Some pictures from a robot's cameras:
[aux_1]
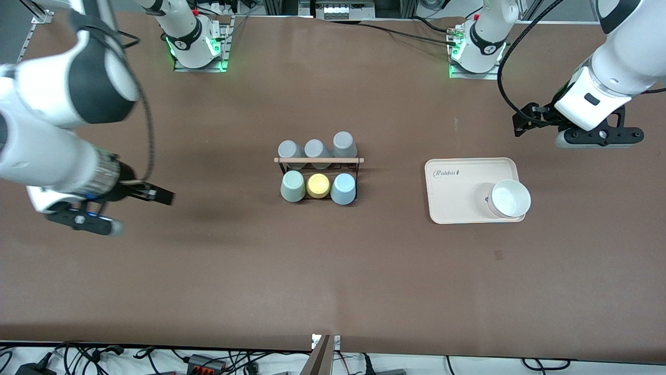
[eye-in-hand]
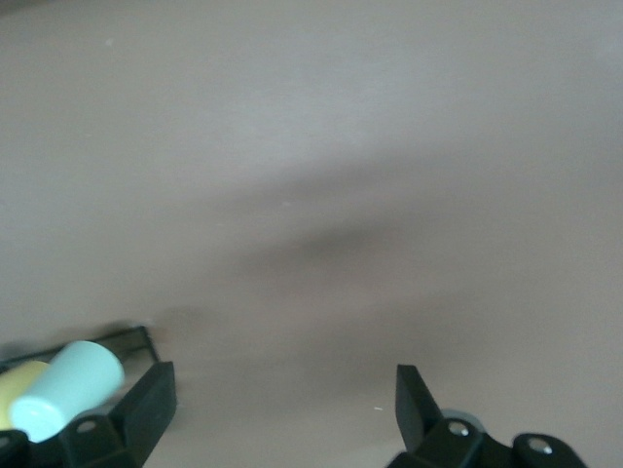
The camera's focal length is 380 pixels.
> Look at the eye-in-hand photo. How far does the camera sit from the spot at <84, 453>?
Roughly 9.5 cm from the viewpoint.
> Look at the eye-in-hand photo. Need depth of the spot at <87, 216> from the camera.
Estimated at 48.1 cm.
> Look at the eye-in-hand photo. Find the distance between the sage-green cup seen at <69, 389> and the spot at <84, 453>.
It's about 36.0 cm.
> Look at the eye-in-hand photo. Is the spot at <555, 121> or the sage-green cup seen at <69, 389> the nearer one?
The sage-green cup seen at <69, 389> is closer.
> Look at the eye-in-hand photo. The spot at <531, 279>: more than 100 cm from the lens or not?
No.
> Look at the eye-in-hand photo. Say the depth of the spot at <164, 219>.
That's 48.2 cm.
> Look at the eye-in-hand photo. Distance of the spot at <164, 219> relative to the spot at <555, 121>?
They're about 50.3 cm apart.
